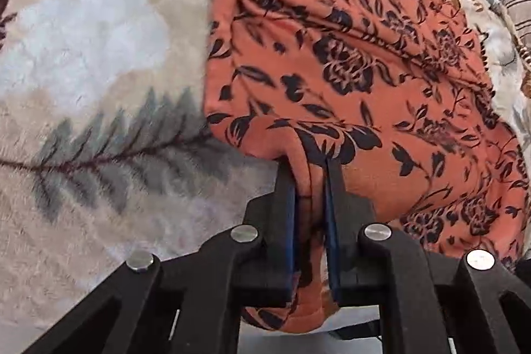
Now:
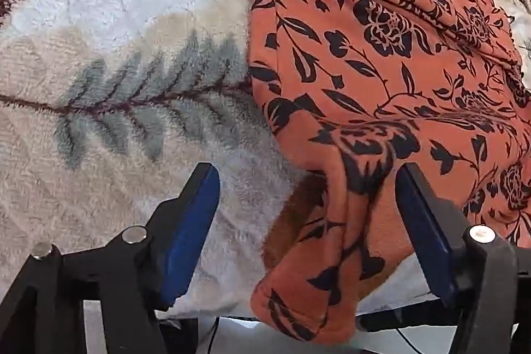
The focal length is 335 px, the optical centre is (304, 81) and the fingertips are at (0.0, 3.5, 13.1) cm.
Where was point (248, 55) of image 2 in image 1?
[203, 109]
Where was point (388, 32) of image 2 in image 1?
[349, 69]
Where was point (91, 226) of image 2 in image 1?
[70, 269]
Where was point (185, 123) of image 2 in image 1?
[146, 177]
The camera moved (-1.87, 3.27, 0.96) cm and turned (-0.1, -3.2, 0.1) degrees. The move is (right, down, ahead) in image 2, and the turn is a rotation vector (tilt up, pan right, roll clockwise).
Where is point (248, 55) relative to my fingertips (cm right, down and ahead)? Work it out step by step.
Match in image 1: (203, 109)
Lens distortion: small
With the camera's turn undone = (203, 109) rotated by (0.1, 3.2, -0.1) degrees = (223, 108)
Parallax in y = 108 - 55 = 53 px
Pixels from centre = 108 - 81 = 27 px
Depth = (focal length · move down - pixels from centre · move ahead) / parallax = (335 · 3.27 - 27 · 0.96) / 53 = (1095.45 - 25.92) / 53 = 1069.53 / 53 = 20.2 cm
Right of the camera = (x - centre x) · depth / focal length = (248 - 304) · 20.2 / 335 = -3.4 cm
Down from the camera = (y - centre y) · depth / focal length = (55 - 81) · 20.2 / 335 = -1.6 cm
From the fingertips = (right, down, depth) - fingertips = (-3.4, -1.6, 20.2) - (0.0, 3.5, 13.1) = (-3.4, -5.1, 7.1) cm
Between the fingers? no
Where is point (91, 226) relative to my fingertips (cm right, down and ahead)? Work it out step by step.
Match in image 1: (70, 269)
Lens distortion: too large to triangulate
Depth by eye ≈ 12.3 cm
Right of the camera ≈ -10.0 cm
Down from the camera ≈ 6.8 cm
From the fingertips = (right, down, depth) - fingertips = (-10.0, 6.8, 12.3) - (0.0, 3.5, 13.1) = (-10.0, 3.3, -0.8) cm
Between the fingers? no
